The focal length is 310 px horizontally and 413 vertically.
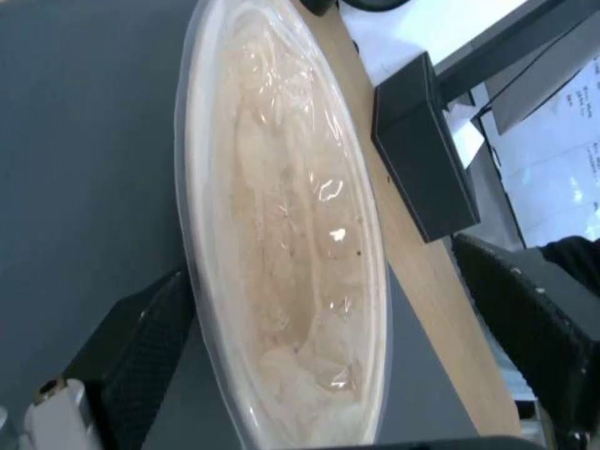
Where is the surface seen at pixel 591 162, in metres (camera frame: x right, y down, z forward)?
(2.036, -0.344, 2.082)

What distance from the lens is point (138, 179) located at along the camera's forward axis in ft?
0.50

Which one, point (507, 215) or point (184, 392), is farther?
point (507, 215)

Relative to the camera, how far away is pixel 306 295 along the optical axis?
0.18 m

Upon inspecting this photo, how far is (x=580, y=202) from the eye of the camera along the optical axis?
2.22m

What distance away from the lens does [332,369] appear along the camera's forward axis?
16.4 centimetres

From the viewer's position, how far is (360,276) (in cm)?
19.5

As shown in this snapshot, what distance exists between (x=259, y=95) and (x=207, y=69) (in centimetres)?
6.4

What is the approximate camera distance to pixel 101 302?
127 millimetres

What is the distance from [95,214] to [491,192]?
290.0 centimetres

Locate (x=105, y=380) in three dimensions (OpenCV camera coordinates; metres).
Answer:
(-0.043, 0.025, 0.067)

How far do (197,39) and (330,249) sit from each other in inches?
4.74

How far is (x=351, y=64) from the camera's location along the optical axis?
18.05 inches

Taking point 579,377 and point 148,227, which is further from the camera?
point 148,227

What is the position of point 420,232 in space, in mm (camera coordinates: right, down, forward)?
(210, 6, 518)

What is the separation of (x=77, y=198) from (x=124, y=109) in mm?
46

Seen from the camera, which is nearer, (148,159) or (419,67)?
(148,159)

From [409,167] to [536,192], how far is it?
2.48 metres

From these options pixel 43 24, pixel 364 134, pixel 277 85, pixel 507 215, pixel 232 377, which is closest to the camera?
pixel 232 377

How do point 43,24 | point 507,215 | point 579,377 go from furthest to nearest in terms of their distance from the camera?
point 507,215, point 43,24, point 579,377

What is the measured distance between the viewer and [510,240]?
2.59 m

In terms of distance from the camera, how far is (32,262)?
0.369ft

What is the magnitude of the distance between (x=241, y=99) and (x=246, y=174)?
0.03 meters
